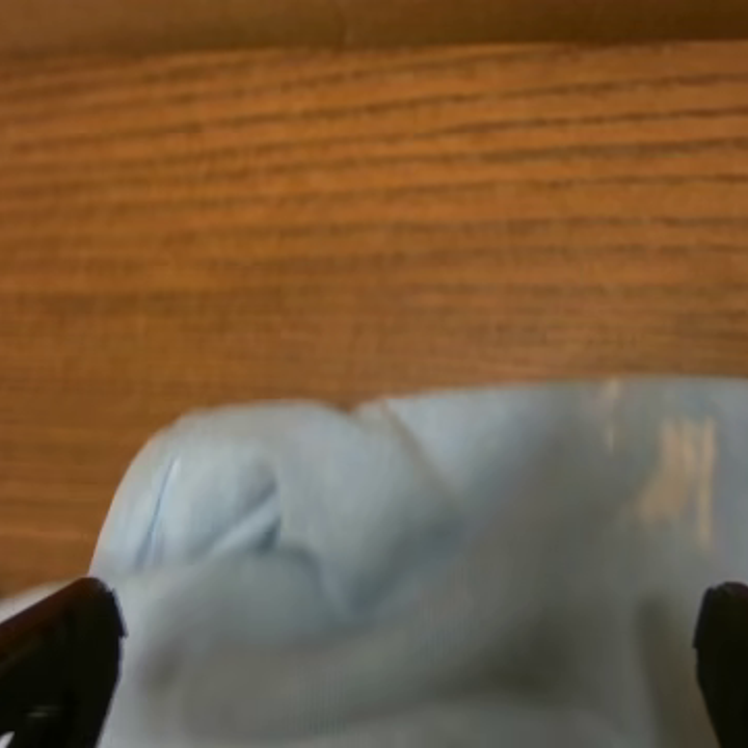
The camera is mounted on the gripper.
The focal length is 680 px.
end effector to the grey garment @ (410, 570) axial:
0.030 metres.
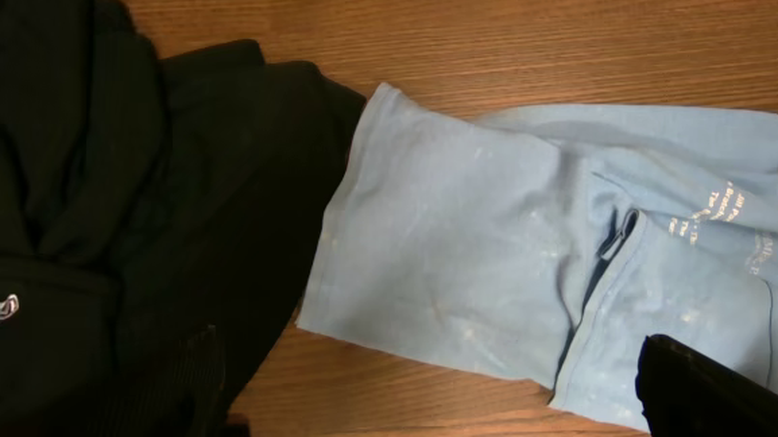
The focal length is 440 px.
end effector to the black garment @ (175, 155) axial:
0.212 metres.
